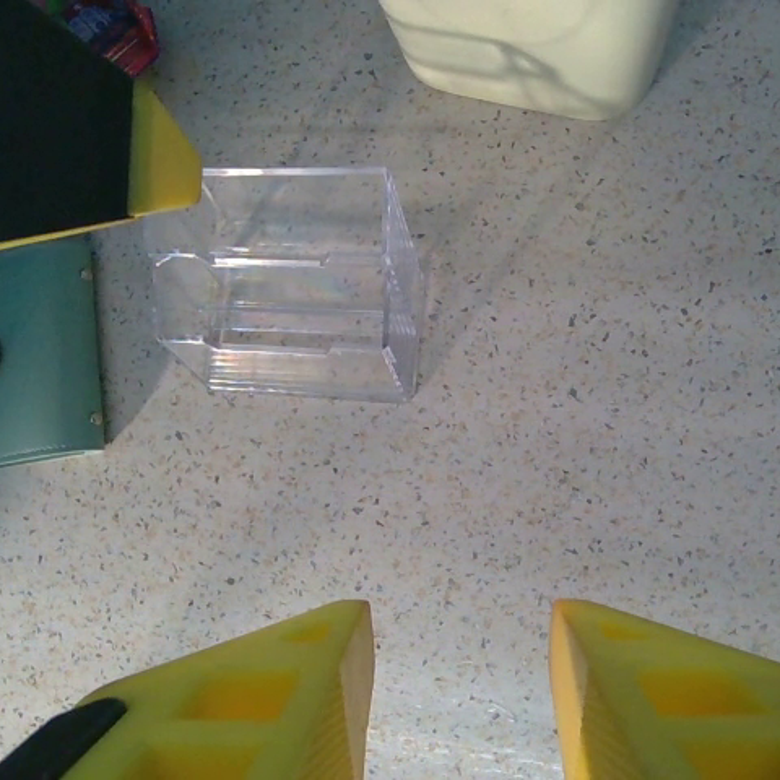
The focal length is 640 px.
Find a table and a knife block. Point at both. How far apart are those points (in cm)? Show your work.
Table: at (709, 408), depth ~ 26.9 cm
Knife block: at (522, 56), depth ~ 25.1 cm
Offset across the image ~ 16.2 cm
Depth offset = 26.9 - 25.1 = 1.8 cm
Straight-line distance = sqrt(offset across the image**2 + depth offset**2) = sqrt(16.2**2 + 1.8**2) = 16.3 cm
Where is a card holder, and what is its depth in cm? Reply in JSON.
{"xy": [26, 366], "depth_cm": 30.2}
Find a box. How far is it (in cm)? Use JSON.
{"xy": [294, 299], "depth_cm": 30.5}
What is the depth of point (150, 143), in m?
0.167
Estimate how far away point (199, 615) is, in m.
0.300
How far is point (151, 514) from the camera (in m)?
0.309
